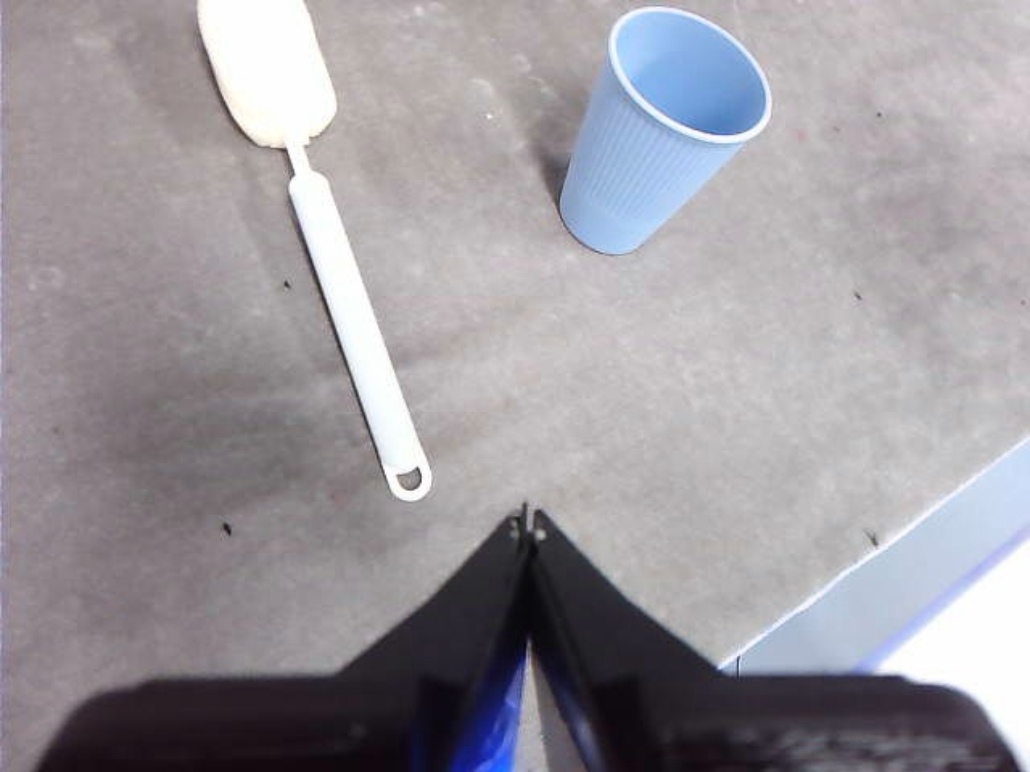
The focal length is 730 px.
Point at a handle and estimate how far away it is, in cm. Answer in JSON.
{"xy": [374, 377], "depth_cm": 32.7}
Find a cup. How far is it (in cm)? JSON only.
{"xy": [681, 95], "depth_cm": 37.6}
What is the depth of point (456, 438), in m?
0.341
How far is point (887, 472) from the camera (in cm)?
40.9
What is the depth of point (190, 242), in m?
0.347
